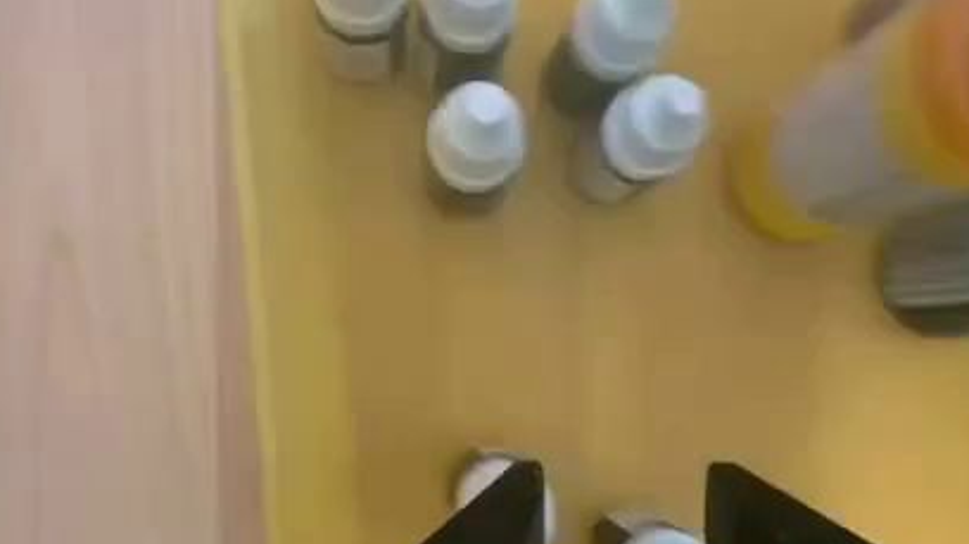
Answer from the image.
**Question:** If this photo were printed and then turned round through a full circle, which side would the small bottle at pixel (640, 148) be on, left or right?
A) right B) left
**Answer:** A

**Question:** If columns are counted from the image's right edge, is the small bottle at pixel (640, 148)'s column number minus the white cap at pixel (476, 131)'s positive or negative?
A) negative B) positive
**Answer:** A

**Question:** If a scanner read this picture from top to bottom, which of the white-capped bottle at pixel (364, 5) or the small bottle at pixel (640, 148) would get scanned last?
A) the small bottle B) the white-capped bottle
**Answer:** A

